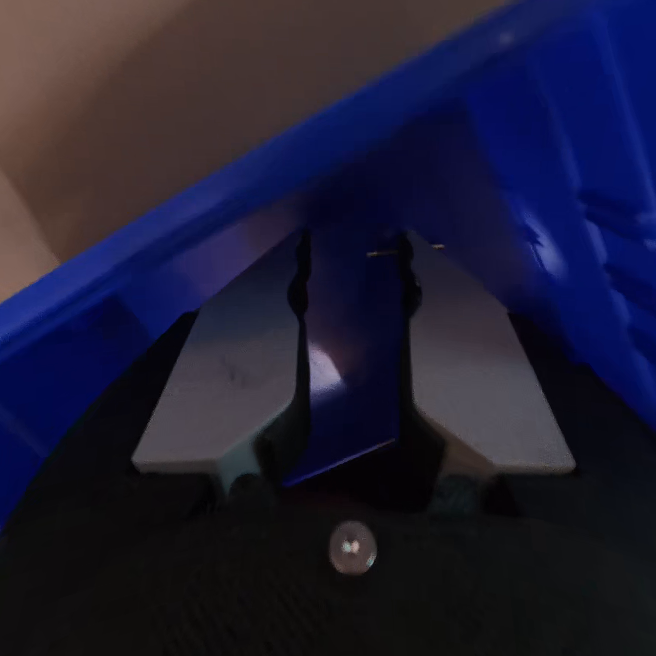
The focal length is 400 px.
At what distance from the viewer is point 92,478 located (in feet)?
0.22

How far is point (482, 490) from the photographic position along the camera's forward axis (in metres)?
0.07

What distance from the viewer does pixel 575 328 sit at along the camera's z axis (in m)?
0.15

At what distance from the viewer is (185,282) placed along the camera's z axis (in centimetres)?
17.5

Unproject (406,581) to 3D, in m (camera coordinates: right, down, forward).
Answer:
(0.010, 0.029, 0.051)

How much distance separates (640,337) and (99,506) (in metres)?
0.13

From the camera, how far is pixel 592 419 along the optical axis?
2.74 inches

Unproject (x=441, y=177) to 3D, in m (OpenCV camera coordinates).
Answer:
(0.044, -0.059, 0.143)

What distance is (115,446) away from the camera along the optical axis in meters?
0.07

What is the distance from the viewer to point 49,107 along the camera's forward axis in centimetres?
14.6

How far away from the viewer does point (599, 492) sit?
0.06 m

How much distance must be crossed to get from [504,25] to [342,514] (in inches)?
2.54

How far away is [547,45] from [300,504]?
22.3 cm

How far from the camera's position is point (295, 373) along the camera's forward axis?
8.1cm

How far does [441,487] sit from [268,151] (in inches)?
2.16

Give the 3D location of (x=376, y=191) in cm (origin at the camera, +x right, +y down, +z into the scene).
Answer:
(2.0, -5.5, 14.8)

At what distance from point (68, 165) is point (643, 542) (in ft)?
0.65
